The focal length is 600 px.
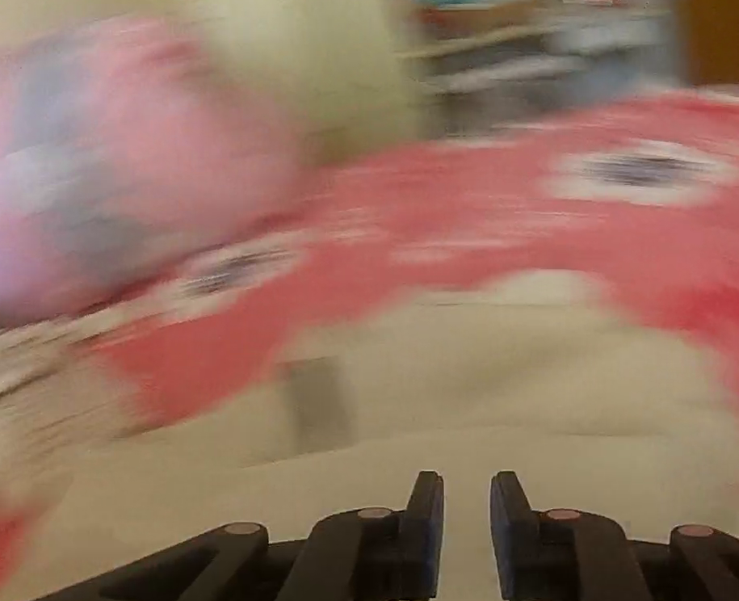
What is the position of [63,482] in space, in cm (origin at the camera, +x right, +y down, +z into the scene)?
(-26.0, 14.2, 43.9)

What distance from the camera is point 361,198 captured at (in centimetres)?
96.7

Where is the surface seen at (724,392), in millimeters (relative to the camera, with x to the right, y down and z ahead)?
(191, 47, 282)

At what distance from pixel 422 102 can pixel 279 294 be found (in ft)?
4.995

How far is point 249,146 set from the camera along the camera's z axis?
962 mm

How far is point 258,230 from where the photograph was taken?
3.066 ft

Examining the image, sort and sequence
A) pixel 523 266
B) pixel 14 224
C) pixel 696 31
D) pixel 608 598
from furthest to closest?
pixel 696 31, pixel 14 224, pixel 523 266, pixel 608 598

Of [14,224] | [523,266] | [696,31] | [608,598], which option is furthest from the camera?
[696,31]

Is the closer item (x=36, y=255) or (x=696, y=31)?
(x=36, y=255)

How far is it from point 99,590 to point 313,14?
221.2 centimetres

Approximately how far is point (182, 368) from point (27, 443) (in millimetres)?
185

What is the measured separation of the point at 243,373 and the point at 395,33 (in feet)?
5.700

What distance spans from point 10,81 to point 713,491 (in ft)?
3.529

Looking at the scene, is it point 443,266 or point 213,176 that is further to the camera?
point 213,176

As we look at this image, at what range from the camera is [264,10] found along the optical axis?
204.1cm

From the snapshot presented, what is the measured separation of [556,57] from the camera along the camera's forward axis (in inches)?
71.27

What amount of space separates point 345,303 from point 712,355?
0.359 m

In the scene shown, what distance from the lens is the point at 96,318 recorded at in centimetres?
84.7

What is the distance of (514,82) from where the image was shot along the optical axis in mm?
1842

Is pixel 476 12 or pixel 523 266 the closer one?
pixel 523 266

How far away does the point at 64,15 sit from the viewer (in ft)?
6.121

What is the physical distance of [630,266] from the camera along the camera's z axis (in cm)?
45.6

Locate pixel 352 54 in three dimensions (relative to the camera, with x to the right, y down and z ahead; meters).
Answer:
(-0.082, -0.874, 2.022)
